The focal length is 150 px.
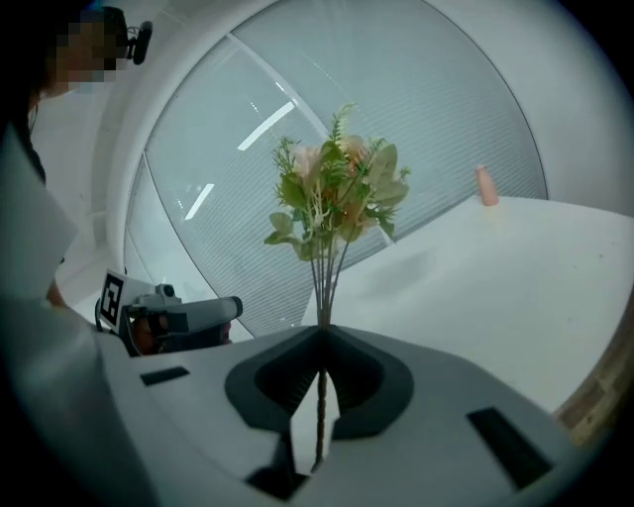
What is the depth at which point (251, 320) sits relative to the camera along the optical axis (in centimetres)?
90.8

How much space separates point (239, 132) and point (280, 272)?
2.400 feet

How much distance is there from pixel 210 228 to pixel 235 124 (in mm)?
568

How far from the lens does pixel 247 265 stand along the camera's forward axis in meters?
0.775

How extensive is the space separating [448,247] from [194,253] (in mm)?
1282

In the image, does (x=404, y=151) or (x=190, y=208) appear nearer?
(x=404, y=151)

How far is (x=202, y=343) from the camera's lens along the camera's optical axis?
0.417ft

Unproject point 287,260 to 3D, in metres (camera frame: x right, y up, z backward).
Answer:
(-0.153, -0.048, -0.722)

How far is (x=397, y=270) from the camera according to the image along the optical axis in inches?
16.31

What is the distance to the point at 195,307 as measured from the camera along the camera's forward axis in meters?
0.123

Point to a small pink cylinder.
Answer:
[485,186]

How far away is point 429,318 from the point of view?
0.745ft

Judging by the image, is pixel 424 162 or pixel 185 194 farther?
pixel 185 194

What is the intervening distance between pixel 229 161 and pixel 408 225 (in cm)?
87.7

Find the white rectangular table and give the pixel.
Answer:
(514, 266)

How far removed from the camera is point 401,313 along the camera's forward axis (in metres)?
0.283

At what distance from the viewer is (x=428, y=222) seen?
524 mm

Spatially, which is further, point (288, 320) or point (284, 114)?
point (288, 320)

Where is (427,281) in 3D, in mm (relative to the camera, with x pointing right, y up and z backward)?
(256, -72, -305)
